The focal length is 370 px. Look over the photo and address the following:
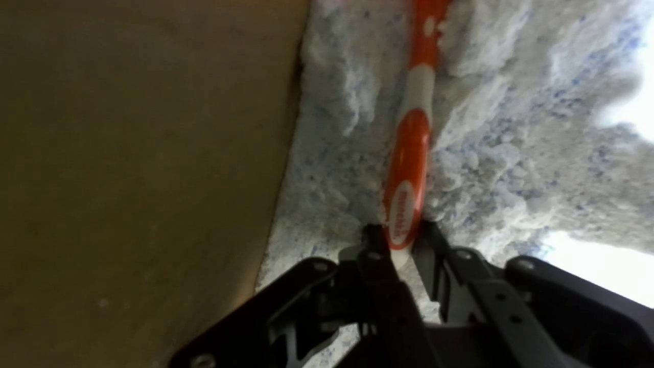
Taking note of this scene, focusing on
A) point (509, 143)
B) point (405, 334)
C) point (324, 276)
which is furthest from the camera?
point (509, 143)

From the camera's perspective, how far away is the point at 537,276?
0.110 metres

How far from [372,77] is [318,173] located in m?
0.041

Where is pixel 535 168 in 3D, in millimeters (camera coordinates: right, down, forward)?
(78, -7, 143)

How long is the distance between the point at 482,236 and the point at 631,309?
0.061 meters

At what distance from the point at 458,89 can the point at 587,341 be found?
0.274ft

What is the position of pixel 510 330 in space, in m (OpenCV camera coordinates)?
(0.039, 0.032, 0.082)

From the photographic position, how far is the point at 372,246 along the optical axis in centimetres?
13.1

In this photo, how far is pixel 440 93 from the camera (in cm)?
13.0

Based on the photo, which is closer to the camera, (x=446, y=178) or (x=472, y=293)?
(x=472, y=293)

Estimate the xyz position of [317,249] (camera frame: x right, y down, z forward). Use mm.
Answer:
(-6, 27, 162)

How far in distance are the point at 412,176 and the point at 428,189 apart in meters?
0.013

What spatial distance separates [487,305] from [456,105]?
0.068 meters

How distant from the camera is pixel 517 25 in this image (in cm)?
11.7

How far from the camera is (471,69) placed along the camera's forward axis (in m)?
0.125

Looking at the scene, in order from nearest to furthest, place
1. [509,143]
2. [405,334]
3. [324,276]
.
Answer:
[405,334] < [324,276] < [509,143]

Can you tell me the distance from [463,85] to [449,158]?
27mm

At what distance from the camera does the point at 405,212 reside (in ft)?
0.459

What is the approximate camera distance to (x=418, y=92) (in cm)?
12.7

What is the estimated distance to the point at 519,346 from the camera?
7.6 cm

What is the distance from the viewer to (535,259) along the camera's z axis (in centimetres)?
11.9

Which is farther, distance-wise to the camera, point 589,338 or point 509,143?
point 509,143

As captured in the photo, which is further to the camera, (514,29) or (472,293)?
(514,29)
